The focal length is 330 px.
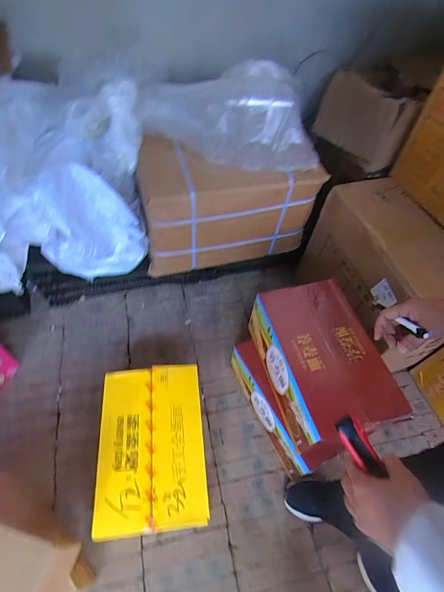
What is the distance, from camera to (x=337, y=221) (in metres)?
0.95

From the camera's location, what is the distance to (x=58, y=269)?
102.1 centimetres

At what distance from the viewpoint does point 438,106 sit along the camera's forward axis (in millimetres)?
831

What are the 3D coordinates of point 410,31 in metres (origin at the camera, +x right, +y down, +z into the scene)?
(0.645, -0.904, 1.112)

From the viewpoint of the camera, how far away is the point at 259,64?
87.0 centimetres

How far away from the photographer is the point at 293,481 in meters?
0.94

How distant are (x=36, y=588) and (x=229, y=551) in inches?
18.63

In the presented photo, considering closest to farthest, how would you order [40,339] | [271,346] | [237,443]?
[271,346]
[237,443]
[40,339]

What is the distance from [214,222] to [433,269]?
0.60 metres

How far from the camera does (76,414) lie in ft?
3.35

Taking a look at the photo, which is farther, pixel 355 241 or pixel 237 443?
pixel 237 443

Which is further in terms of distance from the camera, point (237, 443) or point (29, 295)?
point (29, 295)

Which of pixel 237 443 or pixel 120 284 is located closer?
pixel 237 443

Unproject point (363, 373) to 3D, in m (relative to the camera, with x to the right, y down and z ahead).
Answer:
(0.335, 0.182, 0.768)

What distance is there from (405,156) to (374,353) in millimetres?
596

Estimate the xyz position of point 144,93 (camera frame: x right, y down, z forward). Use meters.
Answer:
(-0.193, -0.502, 0.807)

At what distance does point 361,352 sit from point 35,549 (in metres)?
0.78

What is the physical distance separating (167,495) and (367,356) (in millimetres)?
584

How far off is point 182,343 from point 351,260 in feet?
2.03

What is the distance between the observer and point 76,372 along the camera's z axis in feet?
3.52

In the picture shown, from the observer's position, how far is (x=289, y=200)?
0.97m

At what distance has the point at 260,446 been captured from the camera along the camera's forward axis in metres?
1.00

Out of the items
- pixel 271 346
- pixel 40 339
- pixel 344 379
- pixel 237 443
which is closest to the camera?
pixel 344 379
